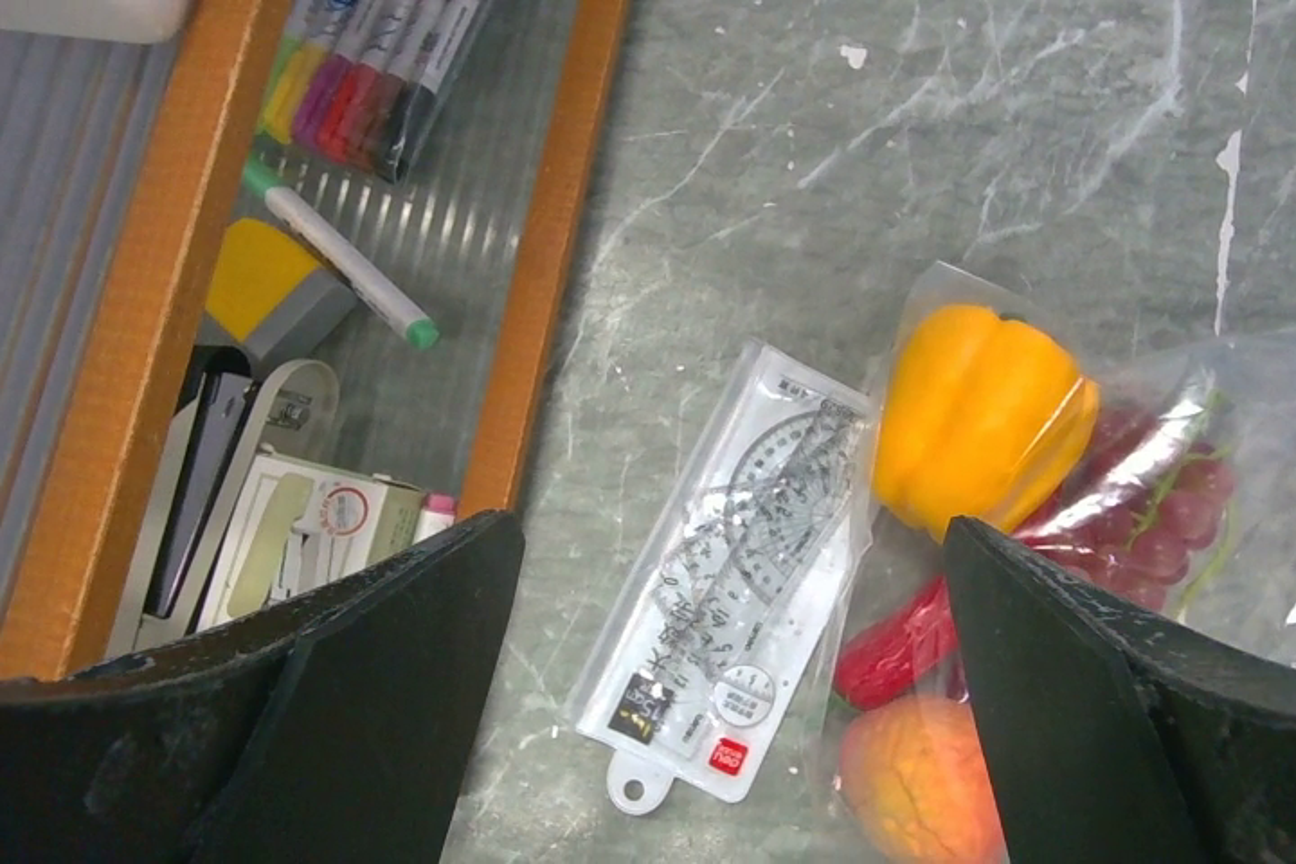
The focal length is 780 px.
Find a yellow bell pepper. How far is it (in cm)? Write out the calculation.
Pixel: (989, 418)
Edges: (922, 528), (1032, 328)
Size in the image = sqrt((1032 - 922)^2 + (528 - 328)^2) = 228 px
Physical size ≈ 7.9 cm
Distance = focal length * physical size / size in the image = 780 * 7.9 / 228 = 27.0 cm
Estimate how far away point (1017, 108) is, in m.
0.353
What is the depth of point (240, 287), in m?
0.302
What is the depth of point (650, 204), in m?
0.347
